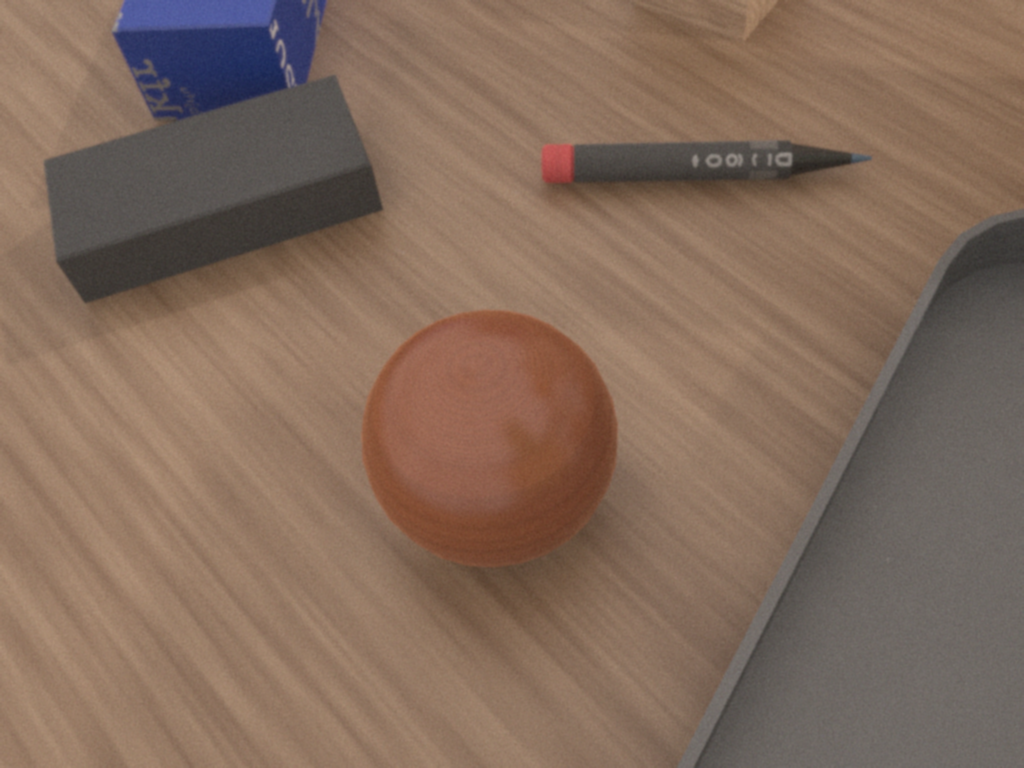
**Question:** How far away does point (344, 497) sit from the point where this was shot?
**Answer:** about 25.2 cm

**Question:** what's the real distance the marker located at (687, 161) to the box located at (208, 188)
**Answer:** about 13.8 cm

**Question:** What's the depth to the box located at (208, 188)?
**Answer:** about 28.8 cm

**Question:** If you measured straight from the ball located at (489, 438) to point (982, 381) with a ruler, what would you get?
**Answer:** about 13.4 cm

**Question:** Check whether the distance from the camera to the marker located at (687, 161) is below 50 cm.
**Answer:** yes

